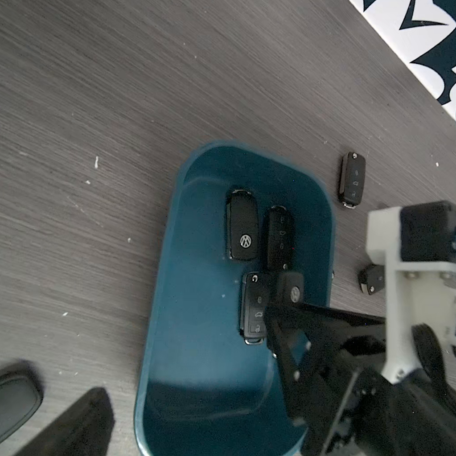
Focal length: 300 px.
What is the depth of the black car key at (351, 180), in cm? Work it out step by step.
Actual size ~ 6.9 cm
Endpoints: (349, 207), (355, 152)
Size in pixels = sqrt((355 - 349)**2 + (207 - 152)**2) = 55 px
Distance from the camera = focal length * actual size / size in pixels = 300 * 6.9 / 55 = 37.6 cm
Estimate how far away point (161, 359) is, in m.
0.266
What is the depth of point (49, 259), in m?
0.236
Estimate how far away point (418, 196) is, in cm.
49.8
